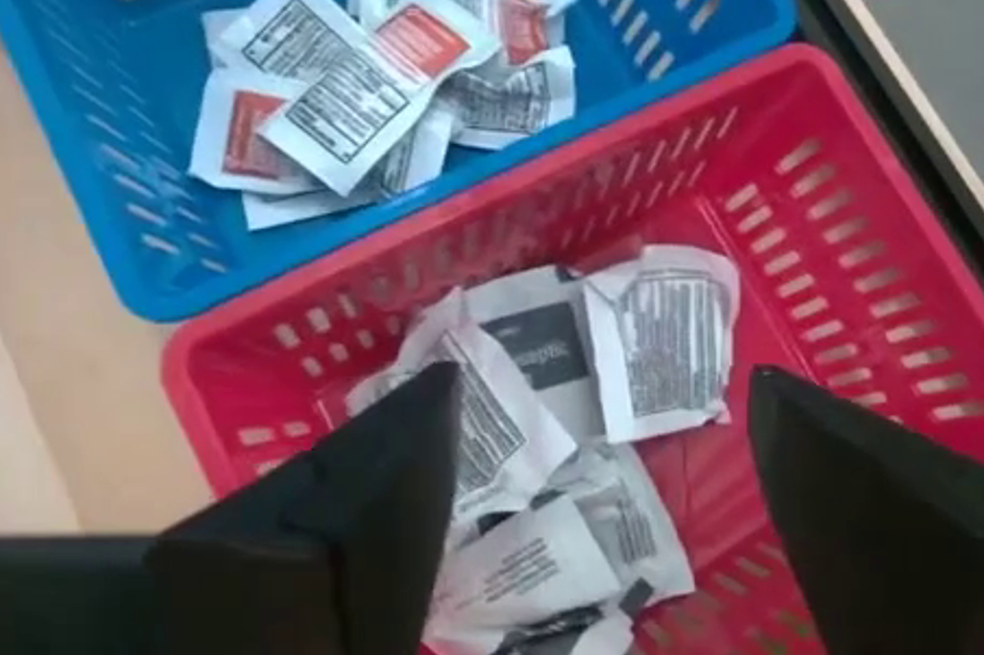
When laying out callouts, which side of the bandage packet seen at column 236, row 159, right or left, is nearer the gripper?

right

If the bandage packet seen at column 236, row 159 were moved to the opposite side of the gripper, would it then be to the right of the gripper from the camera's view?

yes

